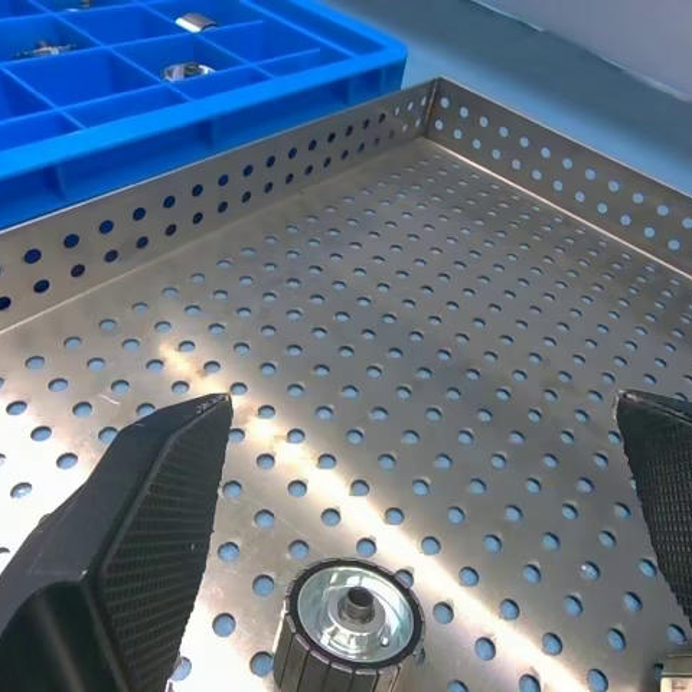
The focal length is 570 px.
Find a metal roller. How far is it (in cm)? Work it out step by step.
Pixel: (352, 627)
Endpoints: (280, 625), (424, 625)
Size in pixels = 424 - 280 = 144 px
Physical size ≈ 3.7 cm
Depth = focal length × physical size / size in pixels = 570 × 3.7 / 144 = 14.6 cm
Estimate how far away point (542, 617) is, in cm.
18.6
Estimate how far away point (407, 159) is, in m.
0.381
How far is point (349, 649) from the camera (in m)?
0.139
